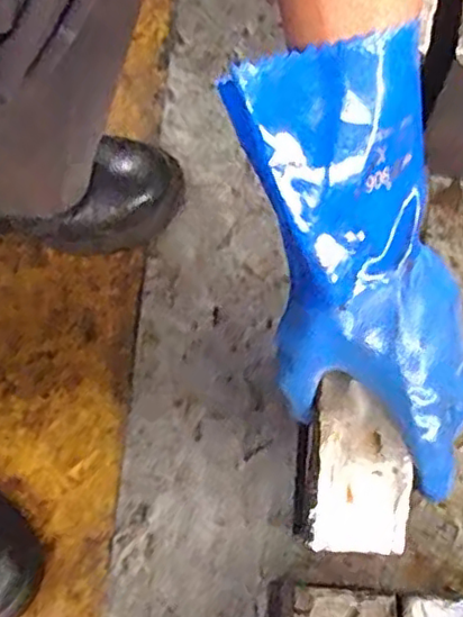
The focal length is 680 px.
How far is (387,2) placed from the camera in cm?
30.3

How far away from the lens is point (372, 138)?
32.1 centimetres

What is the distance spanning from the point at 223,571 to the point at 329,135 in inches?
14.40

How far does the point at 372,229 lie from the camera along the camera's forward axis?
344mm

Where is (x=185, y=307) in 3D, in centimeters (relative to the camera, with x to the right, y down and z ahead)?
(-3.9, 0.2, 60.8)

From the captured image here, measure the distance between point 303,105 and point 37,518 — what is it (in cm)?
41.2

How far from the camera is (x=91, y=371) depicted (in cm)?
59.8

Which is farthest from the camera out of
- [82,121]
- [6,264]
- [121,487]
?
[6,264]

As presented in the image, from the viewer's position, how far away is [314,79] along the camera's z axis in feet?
1.04

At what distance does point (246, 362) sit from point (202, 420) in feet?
0.21

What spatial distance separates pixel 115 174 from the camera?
599mm

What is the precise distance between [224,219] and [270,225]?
4.3cm

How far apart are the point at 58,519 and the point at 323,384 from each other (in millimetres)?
289

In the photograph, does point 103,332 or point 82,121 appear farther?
point 103,332

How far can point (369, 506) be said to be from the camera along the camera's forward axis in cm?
38.2

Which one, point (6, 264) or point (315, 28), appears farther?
point (6, 264)

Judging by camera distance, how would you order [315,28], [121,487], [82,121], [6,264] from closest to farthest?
[315,28] < [82,121] < [121,487] < [6,264]

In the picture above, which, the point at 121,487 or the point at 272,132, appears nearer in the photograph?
the point at 272,132

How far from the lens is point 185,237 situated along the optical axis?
62.6cm

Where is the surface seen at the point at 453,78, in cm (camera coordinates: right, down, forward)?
(16.1, -16.3, 50.5)

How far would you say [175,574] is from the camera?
53.4 cm

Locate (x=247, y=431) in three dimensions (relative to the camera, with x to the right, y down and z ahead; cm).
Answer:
(1.4, 10.5, 56.5)

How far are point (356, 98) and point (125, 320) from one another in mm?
345
